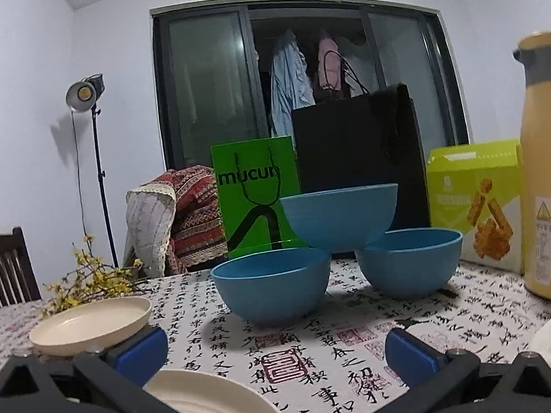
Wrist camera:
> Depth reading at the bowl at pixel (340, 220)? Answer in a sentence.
From the lens, the bowl at pixel (340, 220) is about 0.37 m away.
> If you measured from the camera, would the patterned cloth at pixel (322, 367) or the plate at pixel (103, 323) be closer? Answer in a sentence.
Comparing the patterned cloth at pixel (322, 367) and the plate at pixel (103, 323), the smaller distance from the camera belongs to the patterned cloth.
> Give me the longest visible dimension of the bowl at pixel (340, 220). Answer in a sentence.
Taking its longest dimension, the bowl at pixel (340, 220) measures about 0.13 m.
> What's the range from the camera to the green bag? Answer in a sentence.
The green bag is at a depth of 0.68 m.
